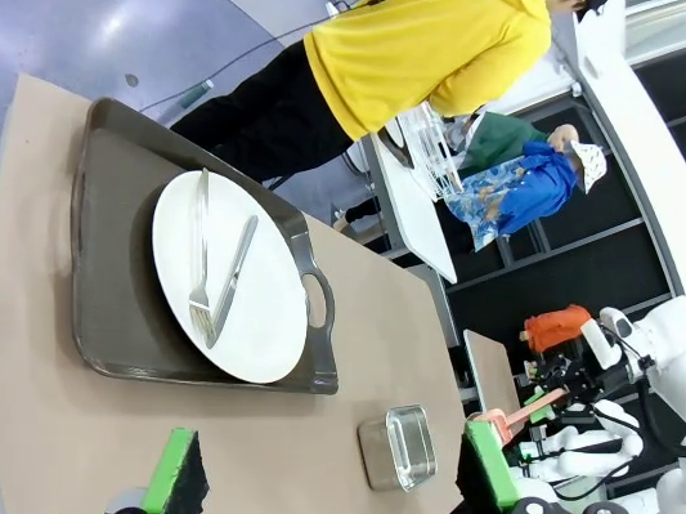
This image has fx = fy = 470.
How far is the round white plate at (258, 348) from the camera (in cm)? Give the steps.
Physical size ≈ 24.9 cm
Opposite edges: (179, 177), (279, 377)
Size in the image = sqrt((279 - 179)^2 + (377 - 177)^2) = 224 px
Distance from the camera = focal length * physical size / size in the image = 470 * 24.9 / 224 = 52.2 cm
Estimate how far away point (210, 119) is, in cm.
123.9
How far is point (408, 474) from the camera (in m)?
0.757
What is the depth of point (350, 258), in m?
0.884
